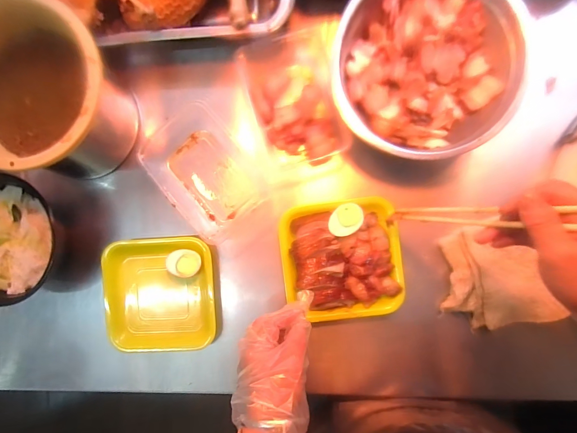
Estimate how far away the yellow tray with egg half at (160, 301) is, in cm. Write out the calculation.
Opposite edges: (103, 294), (218, 294)
Physical span: about 16.1 cm
Span in pixels = 218 - 103 = 115 px
Focal length: about 340 px
Depth = focal length * physical span / span in pixels = 340 * 16.1 / 115 = 47.6 cm
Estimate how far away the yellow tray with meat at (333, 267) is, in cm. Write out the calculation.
Opposite edges: (282, 269), (402, 255)
Physical span: about 15.8 cm
Span in pixels = sqrt((402 - 282)^2 + (269 - 255)^2) = 121 px
Depth = focal length * physical span / span in pixels = 340 * 15.8 / 121 = 44.4 cm
